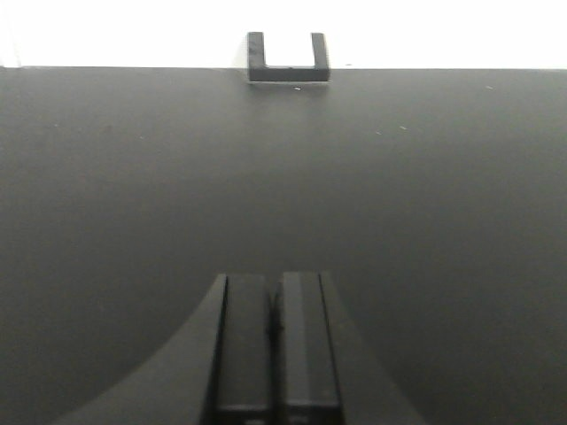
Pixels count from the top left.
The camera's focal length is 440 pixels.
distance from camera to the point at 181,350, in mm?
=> ~85mm
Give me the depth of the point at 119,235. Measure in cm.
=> ~37.6cm
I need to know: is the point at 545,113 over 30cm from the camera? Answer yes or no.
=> yes
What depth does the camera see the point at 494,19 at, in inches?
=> ~33.9in
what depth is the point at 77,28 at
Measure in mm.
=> ~802mm
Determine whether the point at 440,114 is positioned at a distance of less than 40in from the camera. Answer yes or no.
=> yes
